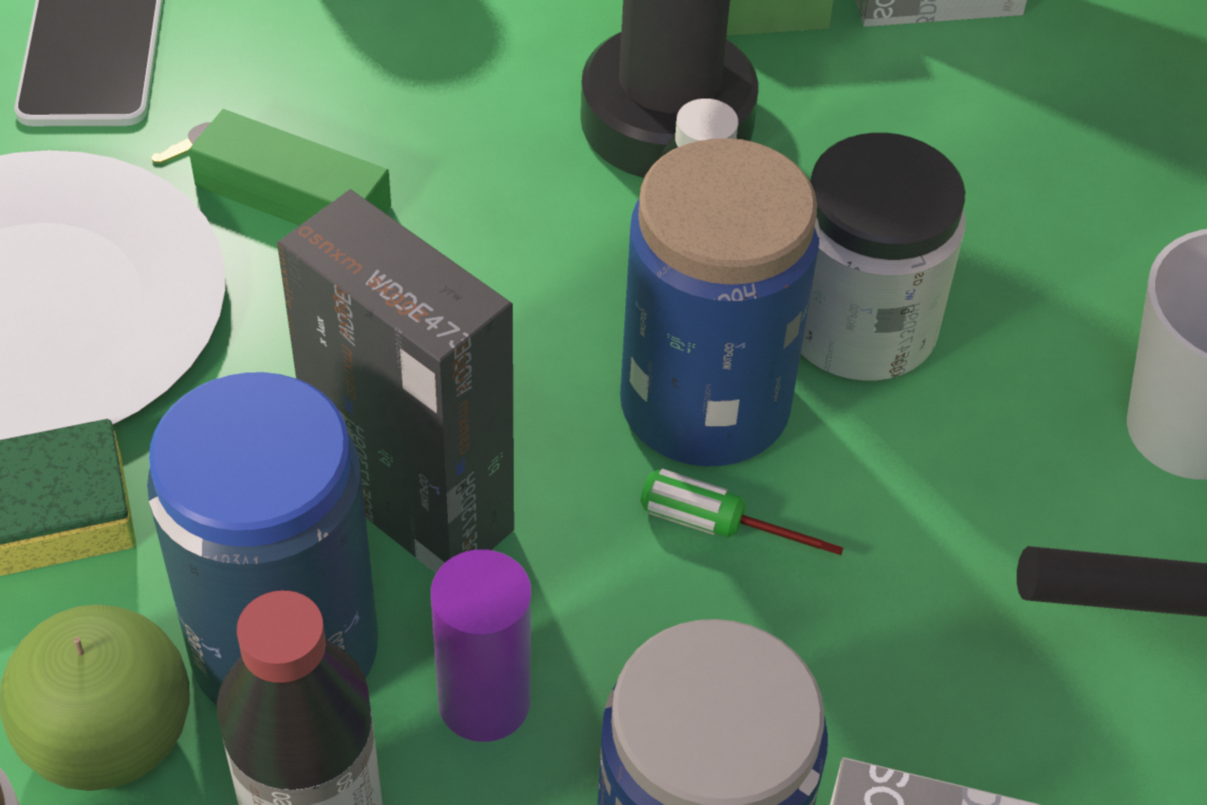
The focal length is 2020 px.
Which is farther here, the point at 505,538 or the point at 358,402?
the point at 505,538

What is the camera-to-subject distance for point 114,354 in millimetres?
998

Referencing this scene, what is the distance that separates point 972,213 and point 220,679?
0.479 m

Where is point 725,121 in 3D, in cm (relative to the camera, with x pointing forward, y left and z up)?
(99.1, -6.0, 13.8)

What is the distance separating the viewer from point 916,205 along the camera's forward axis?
93.9cm

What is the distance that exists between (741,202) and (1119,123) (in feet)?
1.132

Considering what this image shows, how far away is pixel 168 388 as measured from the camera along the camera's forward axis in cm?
99.1

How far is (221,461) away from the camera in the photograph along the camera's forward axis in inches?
30.62

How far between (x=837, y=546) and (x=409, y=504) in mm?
198

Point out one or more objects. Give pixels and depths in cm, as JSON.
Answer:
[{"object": "screwdriver", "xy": [710, 509], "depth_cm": 93.3}]

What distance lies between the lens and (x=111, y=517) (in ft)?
2.980

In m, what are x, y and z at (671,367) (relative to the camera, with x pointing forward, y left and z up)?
(0.915, -0.031, 0.016)

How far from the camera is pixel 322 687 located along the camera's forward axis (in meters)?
0.726

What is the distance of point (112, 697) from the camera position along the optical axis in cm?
81.0

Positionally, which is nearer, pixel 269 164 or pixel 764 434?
pixel 764 434

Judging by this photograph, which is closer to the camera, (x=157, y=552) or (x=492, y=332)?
(x=492, y=332)

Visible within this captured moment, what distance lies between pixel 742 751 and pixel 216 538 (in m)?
0.216

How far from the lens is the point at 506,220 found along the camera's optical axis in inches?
42.04
